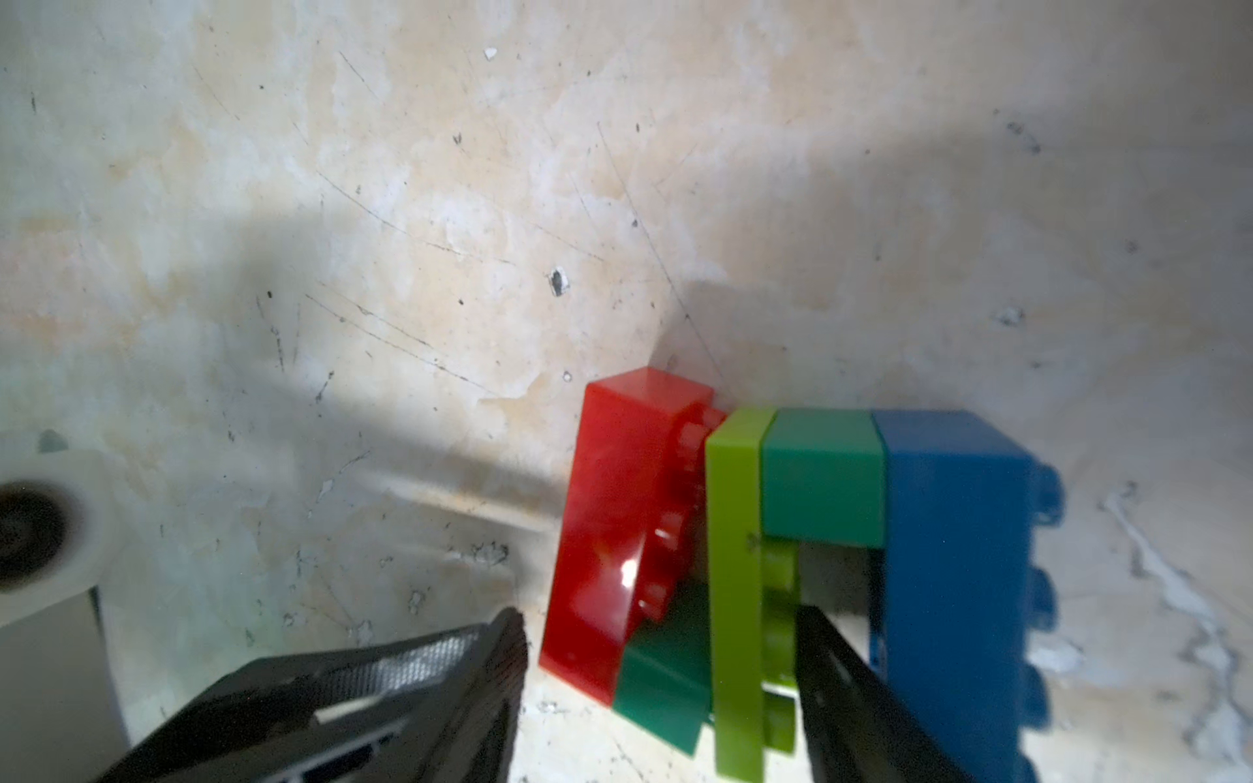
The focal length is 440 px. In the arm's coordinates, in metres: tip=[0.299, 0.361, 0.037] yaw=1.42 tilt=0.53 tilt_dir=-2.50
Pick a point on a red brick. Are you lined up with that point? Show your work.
Red brick: at (610, 528)
Going straight down, the gripper lands at: (648, 631)
Error right in the picture ≈ -0.007 m
Error up in the picture ≈ 0.022 m
Picture right, in the arm's axes = (cos(yaw), sin(yaw)) = (cos(1.42), sin(1.42)) = (0.150, 0.989)
Picture up, in the arm's axes = (-sin(yaw), cos(yaw)) = (-0.989, 0.150)
Move = error right × picture right + error up × picture up = -0.007 × (0.150, 0.989) + 0.022 × (-0.989, 0.150) = (-0.023, -0.004) m
Target = tip + move = (0.299, 0.361) + (-0.023, -0.004) = (0.276, 0.357) m
Distance to move = √((-0.023)² + (-0.004)²) = 0.023 m
Lined up (within 0.02 m)? 0.023 ≥ 0.02, so no
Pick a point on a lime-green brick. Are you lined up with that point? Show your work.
Lime-green brick: at (735, 576)
Going straight down, the gripper lands at: (648, 631)
Error right in the picture ≈ 0.019 m
Error up in the picture ≈ 0.019 m
Picture right, in the arm's axes = (cos(yaw), sin(yaw)) = (cos(1.42), sin(1.42)) = (0.150, 0.989)
Picture up, in the arm's axes = (-sin(yaw), cos(yaw)) = (-0.989, 0.150)
Move = error right × picture right + error up × picture up = 0.019 × (0.150, 0.989) + 0.019 × (-0.989, 0.150) = (-0.016, 0.022) m
Target = tip + move = (0.299, 0.361) + (-0.016, 0.022) = (0.283, 0.383) m
Distance to move = √((-0.016)² + 0.022²) = 0.027 m
Lined up (within 0.02 m)? 0.027 ≥ 0.02, so no
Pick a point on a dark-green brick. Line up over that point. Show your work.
Dark-green brick: at (823, 475)
Going straight down, the gripper lands at: (648, 631)
Error right in the picture ≈ 0.034 m
Error up in the picture ≈ 0.038 m
Picture right, in the arm's axes = (cos(yaw), sin(yaw)) = (cos(1.42), sin(1.42)) = (0.150, 0.989)
Picture up, in the arm's axes = (-sin(yaw), cos(yaw)) = (-0.989, 0.150)
Move = error right × picture right + error up × picture up = 0.034 × (0.150, 0.989) + 0.038 × (-0.989, 0.150) = (-0.032, 0.039) m
Target = tip + move = (0.299, 0.361) + (-0.032, 0.039) = (0.267, 0.400) m
Distance to move = √((-0.032)² + 0.039²) = 0.050 m
Lined up before the move (within 0.02 m)? 0.050 ≥ 0.02, so no
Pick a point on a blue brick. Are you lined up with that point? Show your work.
Blue brick: at (962, 576)
Going straight down, the gripper lands at: (648, 631)
Error right in the picture ≈ 0.053 m
Error up in the picture ≈ 0.027 m
Picture right, in the arm's axes = (cos(yaw), sin(yaw)) = (cos(1.42), sin(1.42)) = (0.150, 0.989)
Picture up, in the arm's axes = (-sin(yaw), cos(yaw)) = (-0.989, 0.150)
Move = error right × picture right + error up × picture up = 0.053 × (0.150, 0.989) + 0.027 × (-0.989, 0.150) = (-0.019, 0.056) m
Target = tip + move = (0.299, 0.361) + (-0.019, 0.056) = (0.280, 0.417) m
Distance to move = √((-0.019)² + 0.056²) = 0.059 m
Lined up (within 0.02 m)? 0.059 ≥ 0.02, so no
